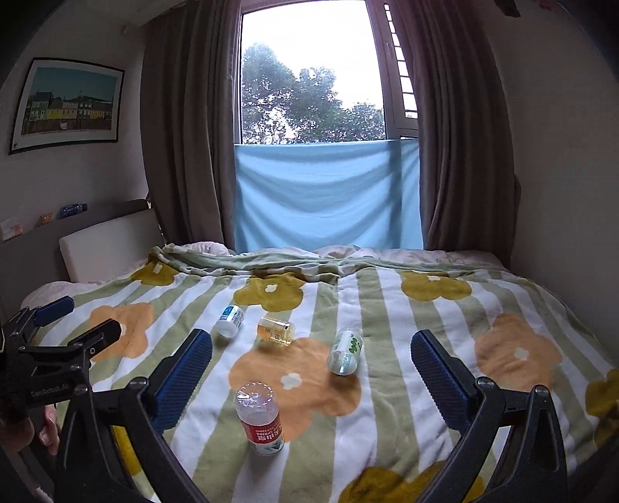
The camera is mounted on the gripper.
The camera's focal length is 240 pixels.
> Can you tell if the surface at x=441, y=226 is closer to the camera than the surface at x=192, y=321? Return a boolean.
false
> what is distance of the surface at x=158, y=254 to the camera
about 91.9 centimetres
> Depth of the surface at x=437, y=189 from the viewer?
about 102.9 centimetres
